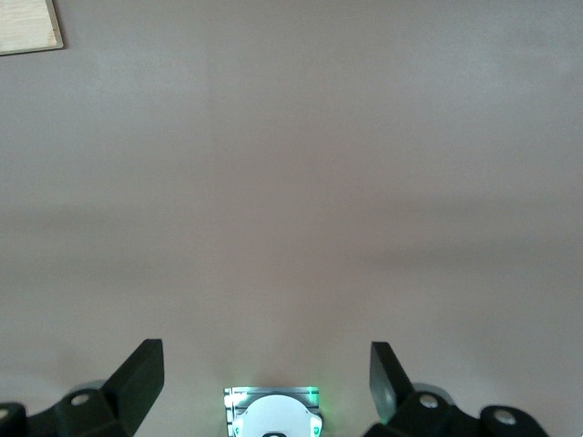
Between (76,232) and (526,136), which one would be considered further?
(76,232)

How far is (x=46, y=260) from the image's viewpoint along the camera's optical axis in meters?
0.650

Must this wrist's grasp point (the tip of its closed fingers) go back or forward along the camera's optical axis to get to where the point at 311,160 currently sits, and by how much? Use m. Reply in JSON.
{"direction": "forward", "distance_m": 0.434}

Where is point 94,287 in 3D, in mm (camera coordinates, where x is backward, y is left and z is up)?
(-665, 379, -128)

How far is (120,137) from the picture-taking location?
23.11 inches

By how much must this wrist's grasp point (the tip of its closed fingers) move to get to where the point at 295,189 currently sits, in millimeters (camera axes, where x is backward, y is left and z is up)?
(-447, -14, 112)

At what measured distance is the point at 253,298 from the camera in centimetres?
67.0

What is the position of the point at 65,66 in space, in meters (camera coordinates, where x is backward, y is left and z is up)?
(-0.556, 0.364, 0.246)

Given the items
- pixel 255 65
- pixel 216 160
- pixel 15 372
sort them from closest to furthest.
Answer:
pixel 255 65
pixel 216 160
pixel 15 372

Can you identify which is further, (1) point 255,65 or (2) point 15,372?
(2) point 15,372

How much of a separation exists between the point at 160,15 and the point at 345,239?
1.544 feet

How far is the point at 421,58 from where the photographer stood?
0.551m

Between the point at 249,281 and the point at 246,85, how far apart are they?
0.346 m

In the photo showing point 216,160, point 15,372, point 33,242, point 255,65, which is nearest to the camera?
point 255,65

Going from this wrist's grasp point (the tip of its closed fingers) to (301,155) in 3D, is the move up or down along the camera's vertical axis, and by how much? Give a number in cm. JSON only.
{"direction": "up", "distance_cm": 16.9}

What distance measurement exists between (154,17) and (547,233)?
75.8cm

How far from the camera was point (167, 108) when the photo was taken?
0.574 m

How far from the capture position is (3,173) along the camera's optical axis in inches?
23.80

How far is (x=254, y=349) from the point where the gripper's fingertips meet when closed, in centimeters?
57.8

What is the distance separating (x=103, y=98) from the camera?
57.0 centimetres

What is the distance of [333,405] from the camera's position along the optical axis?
2.433 feet

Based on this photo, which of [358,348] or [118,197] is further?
[358,348]

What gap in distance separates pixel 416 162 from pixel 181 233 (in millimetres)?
430

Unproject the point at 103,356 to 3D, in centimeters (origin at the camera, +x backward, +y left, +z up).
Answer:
(-70.9, 38.6, -27.7)

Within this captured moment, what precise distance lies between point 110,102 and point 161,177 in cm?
14.2

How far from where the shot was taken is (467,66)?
55.4cm

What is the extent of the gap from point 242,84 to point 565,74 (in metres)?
0.514
